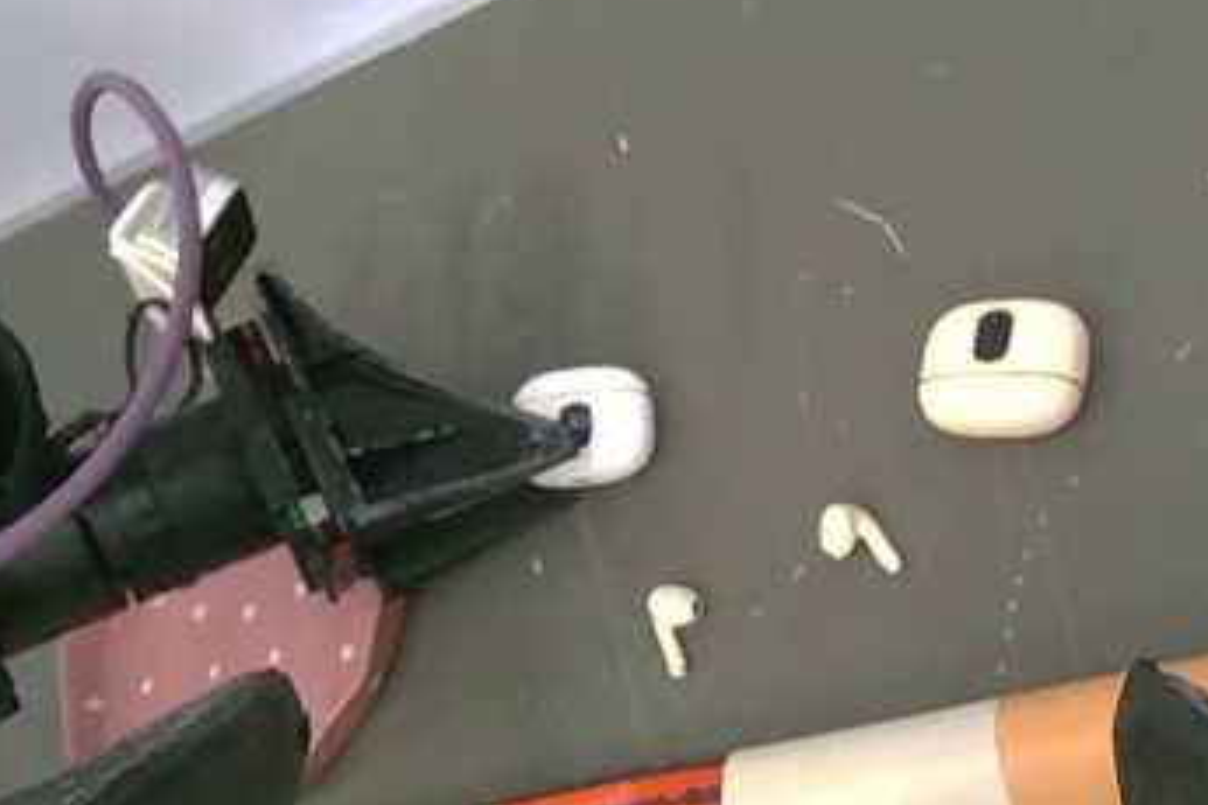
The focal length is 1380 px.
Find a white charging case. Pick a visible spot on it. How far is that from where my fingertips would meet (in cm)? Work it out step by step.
Where the fingertips would meet: pixel (707, 701), depth: about 14.9 cm
White charging case: pixel (1003, 362), depth: about 42.9 cm
Ahead = object depth - fingertip depth = 42.9 - 14.9 = 28.0 cm
Right of the fingertips: about 8.5 cm
Down from the fingertips: about -6.8 cm
Straight-line distance = sqrt(ahead^2 + right^2 + down^2) = sqrt(28.0^2 + 8.5^2 + (-6.8)^2) = 30.0 cm
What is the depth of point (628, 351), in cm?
54.1
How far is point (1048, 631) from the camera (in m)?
0.418
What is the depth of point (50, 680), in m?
0.653
